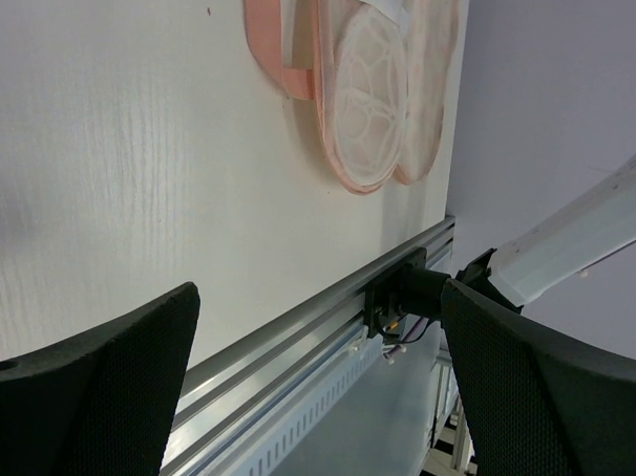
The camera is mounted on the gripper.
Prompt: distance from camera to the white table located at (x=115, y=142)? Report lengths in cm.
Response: 18.8

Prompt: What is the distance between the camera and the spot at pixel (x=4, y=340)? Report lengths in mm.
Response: 162

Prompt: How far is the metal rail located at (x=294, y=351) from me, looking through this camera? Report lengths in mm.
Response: 359

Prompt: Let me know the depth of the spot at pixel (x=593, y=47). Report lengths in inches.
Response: 24.7

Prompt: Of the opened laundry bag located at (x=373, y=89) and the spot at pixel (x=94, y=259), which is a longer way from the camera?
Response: opened laundry bag located at (x=373, y=89)

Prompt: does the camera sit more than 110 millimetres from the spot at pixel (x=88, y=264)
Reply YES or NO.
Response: YES

